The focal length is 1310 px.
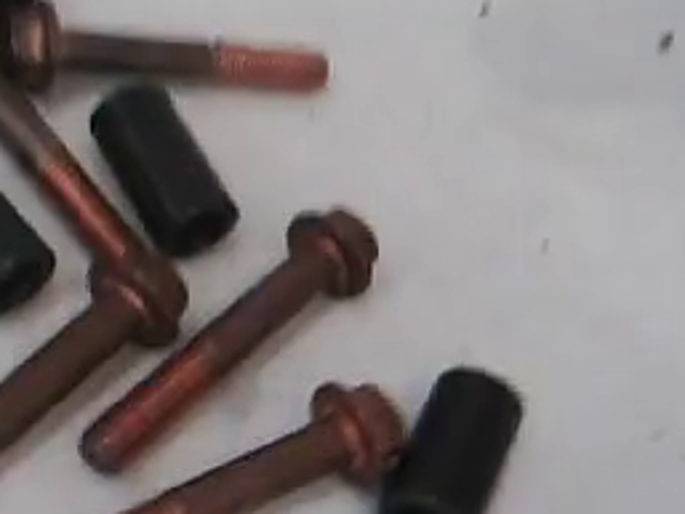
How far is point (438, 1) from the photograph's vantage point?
35.9cm

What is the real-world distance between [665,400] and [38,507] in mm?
138

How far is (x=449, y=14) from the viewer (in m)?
0.36

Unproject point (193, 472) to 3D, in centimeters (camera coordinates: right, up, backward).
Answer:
(-2.7, -3.9, -23.6)

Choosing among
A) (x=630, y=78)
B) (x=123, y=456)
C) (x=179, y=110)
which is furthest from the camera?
(x=630, y=78)

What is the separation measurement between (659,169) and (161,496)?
0.17 m

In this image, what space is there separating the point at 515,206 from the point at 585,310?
0.03m

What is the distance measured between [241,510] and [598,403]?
0.09 meters

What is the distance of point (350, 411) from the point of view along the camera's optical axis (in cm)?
23.8

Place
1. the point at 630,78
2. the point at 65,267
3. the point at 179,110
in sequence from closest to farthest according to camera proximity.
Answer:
the point at 65,267, the point at 179,110, the point at 630,78

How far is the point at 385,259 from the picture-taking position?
0.947 ft

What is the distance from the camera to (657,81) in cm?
36.6

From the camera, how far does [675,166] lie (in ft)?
1.13

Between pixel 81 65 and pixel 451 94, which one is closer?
pixel 81 65

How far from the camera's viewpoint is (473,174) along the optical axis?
0.32 metres

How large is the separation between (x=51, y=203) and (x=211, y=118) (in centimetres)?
5.1

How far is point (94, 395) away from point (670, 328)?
13.5 centimetres

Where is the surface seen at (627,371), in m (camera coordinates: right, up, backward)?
(0.062, -0.025, -0.290)

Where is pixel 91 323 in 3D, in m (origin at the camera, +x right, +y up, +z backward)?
(-0.046, -0.012, -0.240)

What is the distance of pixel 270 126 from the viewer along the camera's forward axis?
30.5cm

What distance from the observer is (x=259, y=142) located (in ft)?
0.98

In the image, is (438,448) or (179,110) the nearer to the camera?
(438,448)

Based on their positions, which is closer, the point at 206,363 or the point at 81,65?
the point at 206,363
